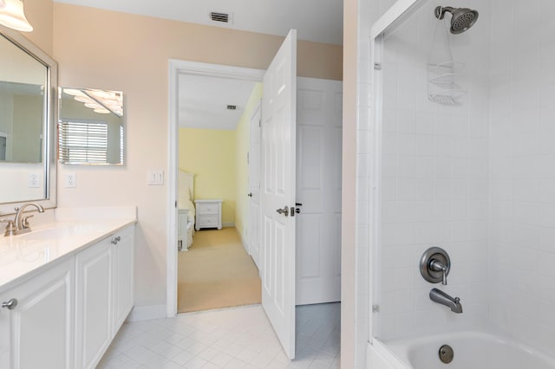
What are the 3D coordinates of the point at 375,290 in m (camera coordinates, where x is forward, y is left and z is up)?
(1.17, -0.45, -0.49)

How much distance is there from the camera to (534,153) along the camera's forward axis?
1.27m

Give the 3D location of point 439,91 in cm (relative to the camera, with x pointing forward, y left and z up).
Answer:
(132, -84, 48)

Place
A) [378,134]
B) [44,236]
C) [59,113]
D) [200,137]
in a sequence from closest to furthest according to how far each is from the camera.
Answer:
[378,134] < [44,236] < [59,113] < [200,137]

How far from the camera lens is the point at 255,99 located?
3.38m

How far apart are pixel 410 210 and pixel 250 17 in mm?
1904

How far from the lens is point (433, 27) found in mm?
1278

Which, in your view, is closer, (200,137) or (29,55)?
(29,55)

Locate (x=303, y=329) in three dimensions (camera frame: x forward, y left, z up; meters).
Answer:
(2.00, -0.21, -1.13)

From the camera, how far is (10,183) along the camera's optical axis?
5.08 feet

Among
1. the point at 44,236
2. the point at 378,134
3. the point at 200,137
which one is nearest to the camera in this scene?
the point at 378,134

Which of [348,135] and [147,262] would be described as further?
[147,262]

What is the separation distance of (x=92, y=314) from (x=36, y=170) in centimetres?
115

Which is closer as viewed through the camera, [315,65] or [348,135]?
[348,135]

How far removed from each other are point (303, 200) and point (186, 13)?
181cm

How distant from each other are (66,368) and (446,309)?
5.79 ft

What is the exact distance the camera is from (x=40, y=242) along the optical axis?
126cm

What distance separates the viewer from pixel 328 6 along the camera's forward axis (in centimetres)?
194

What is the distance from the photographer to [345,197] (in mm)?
1269

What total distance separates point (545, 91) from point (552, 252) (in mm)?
761

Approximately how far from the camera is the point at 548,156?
1213 mm

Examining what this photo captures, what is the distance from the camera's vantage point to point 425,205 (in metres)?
1.29

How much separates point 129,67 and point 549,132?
8.83 feet
